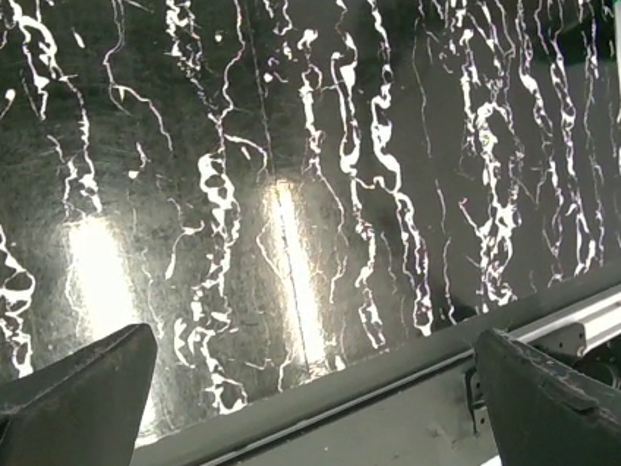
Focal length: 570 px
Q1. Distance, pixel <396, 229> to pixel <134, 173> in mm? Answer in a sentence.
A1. The vector from pixel <396, 229> to pixel <134, 173> has a length of 245 mm.

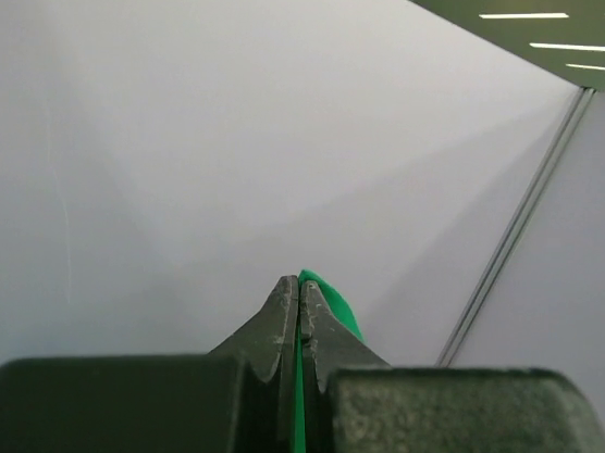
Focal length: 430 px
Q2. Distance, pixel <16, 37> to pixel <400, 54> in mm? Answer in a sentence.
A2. The vector from pixel <16, 37> to pixel <400, 54> has a length of 608 mm.

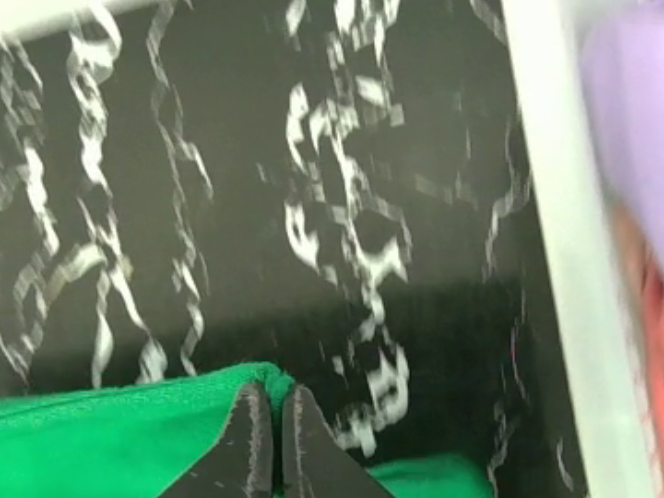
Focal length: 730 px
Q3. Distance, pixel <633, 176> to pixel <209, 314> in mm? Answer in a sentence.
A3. The vector from pixel <633, 176> to pixel <209, 314> has a length of 181 mm.

